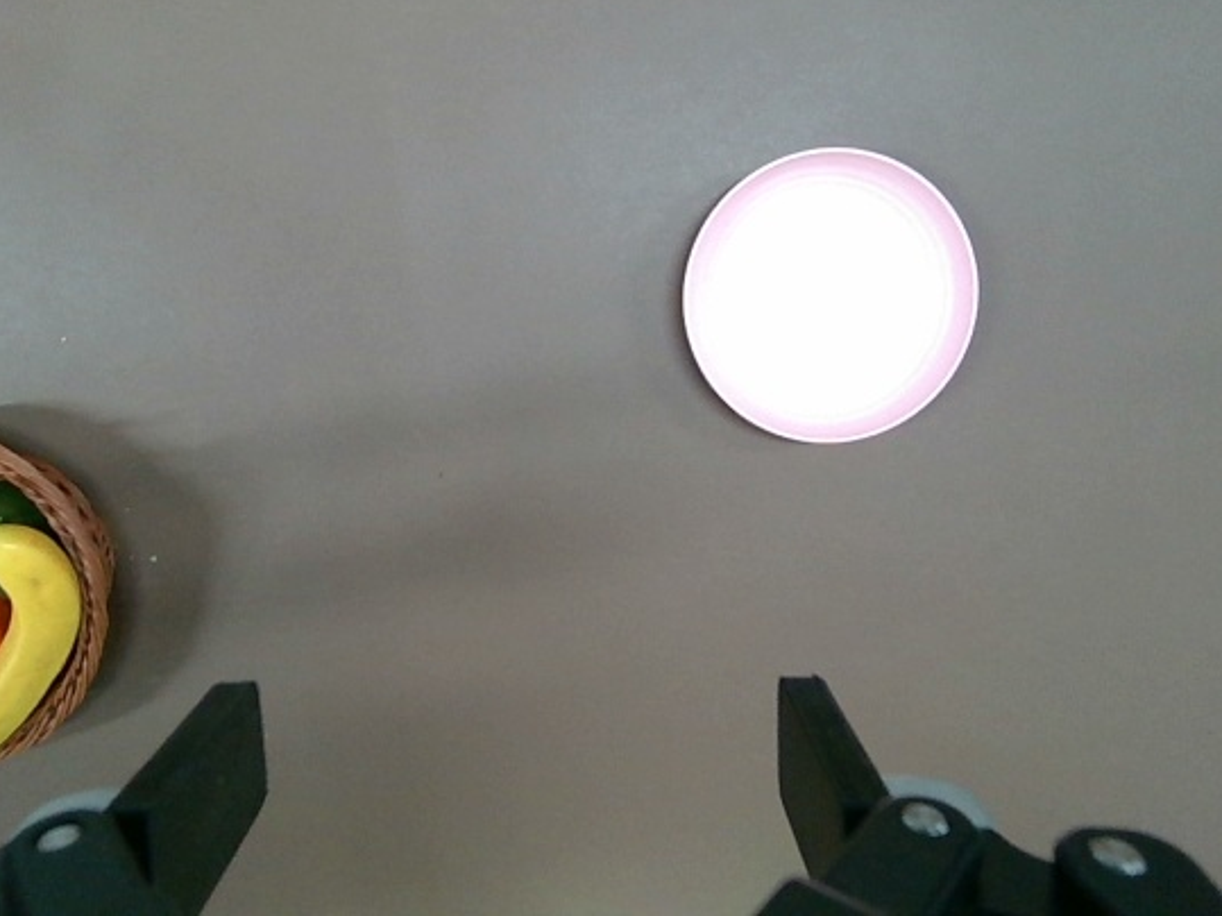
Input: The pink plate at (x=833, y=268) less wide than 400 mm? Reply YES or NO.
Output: YES.
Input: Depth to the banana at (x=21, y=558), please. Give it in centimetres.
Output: About 53 cm.
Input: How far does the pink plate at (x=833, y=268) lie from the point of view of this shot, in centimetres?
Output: About 59 cm.
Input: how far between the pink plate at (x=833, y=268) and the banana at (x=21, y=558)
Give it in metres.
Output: About 0.55 m.
